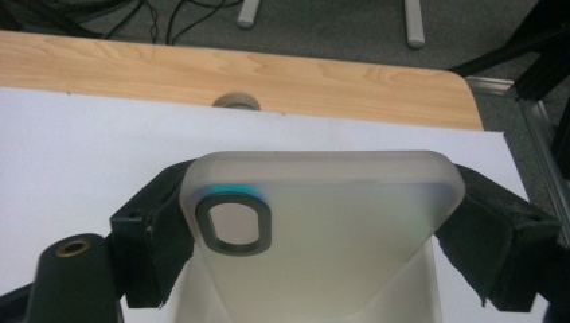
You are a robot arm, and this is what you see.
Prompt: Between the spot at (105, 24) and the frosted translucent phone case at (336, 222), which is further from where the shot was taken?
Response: The spot at (105, 24) is further away.

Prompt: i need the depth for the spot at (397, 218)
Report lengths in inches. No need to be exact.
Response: The camera is 3 inches from the spot at (397, 218).

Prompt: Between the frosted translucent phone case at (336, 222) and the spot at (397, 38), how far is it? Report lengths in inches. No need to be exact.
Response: Approximately 57 inches.

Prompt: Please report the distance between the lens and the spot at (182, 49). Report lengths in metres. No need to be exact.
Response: Its depth is about 0.33 metres.

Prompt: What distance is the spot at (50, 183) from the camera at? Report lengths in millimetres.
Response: Depth: 227 millimetres.

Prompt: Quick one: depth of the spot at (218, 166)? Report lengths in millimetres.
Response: Approximately 66 millimetres.

